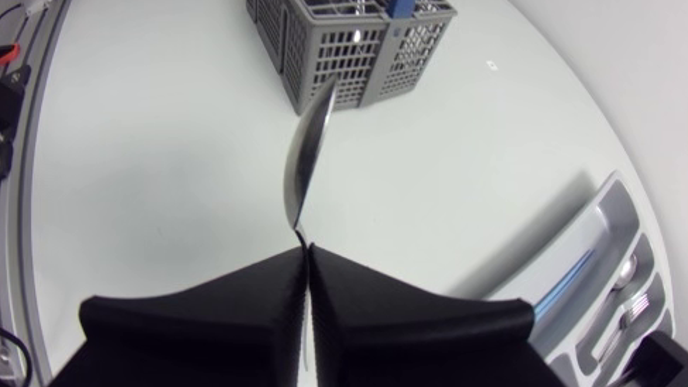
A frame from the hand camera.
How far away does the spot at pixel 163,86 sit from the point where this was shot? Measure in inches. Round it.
The camera is 11 inches from the spot at pixel 163,86.
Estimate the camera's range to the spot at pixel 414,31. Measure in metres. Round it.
0.25 metres or so.
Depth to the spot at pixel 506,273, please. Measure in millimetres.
Close to 285 millimetres.
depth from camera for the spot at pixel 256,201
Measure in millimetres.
Around 264 millimetres.
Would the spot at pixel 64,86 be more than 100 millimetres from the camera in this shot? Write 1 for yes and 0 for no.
1
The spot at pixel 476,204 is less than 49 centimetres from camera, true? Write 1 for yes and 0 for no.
1
